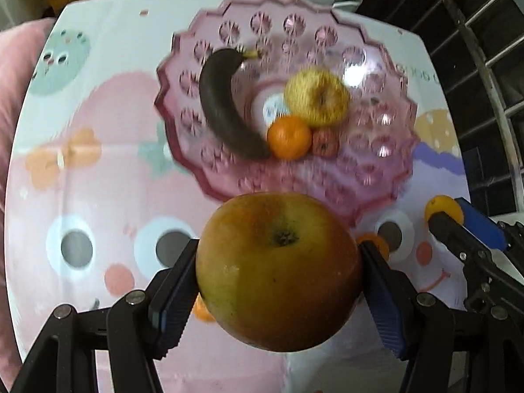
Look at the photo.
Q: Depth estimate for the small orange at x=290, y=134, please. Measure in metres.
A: 0.268 metres
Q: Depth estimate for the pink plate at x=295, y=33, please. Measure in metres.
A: 0.309 metres
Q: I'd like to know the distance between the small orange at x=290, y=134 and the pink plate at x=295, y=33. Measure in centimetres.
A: 14.5 centimetres
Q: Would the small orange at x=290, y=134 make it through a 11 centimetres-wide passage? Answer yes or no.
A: yes
